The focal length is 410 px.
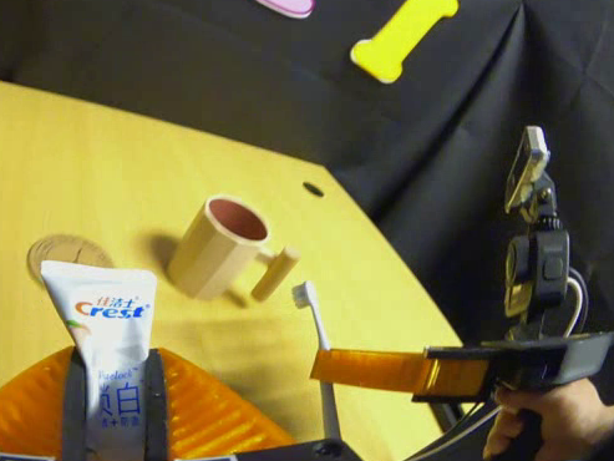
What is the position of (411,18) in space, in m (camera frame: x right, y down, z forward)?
(0.272, -0.464, 0.723)

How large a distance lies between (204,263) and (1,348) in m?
0.217

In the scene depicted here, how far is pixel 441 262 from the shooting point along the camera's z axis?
3.925ft

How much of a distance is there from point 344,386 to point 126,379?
0.409 meters

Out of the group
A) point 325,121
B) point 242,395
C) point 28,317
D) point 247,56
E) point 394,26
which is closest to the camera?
point 28,317

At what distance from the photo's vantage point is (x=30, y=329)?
0.858 feet

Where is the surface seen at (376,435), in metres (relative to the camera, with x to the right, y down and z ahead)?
(0.120, 0.280, 0.439)

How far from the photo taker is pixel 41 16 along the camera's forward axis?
0.408 metres

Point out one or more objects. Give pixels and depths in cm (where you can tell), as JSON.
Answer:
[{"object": "toothpaste", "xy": [108, 371], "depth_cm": 11.4}, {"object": "toothbrush", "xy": [319, 346]}]

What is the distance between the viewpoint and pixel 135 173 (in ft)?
1.734

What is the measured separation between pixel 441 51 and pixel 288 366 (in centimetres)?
81.5

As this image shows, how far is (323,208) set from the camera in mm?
824

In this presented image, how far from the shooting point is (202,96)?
26.29 inches

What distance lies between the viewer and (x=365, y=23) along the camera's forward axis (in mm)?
691

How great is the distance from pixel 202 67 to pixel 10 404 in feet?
2.169

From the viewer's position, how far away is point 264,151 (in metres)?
0.860

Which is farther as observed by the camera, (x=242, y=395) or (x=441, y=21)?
(x=441, y=21)

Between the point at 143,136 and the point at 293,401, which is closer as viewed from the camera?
the point at 293,401
